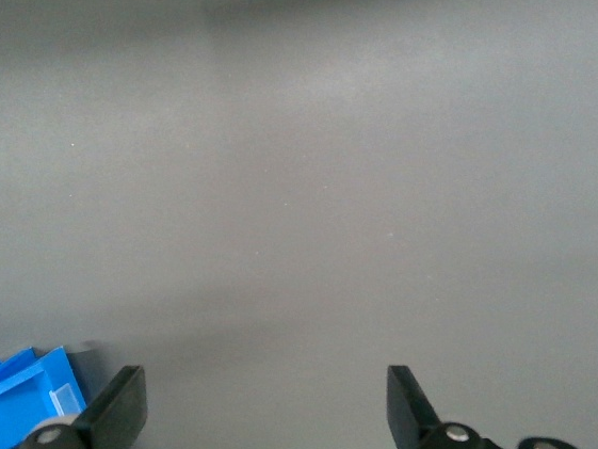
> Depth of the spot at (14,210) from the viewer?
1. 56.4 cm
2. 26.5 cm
1
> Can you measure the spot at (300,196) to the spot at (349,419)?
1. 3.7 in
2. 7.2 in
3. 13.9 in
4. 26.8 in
3
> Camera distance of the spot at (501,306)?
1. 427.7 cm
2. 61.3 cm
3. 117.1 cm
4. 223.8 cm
2
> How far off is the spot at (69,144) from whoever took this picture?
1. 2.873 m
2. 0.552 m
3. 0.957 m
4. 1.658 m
2
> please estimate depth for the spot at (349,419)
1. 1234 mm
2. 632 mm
2
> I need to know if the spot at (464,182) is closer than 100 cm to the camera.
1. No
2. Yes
2
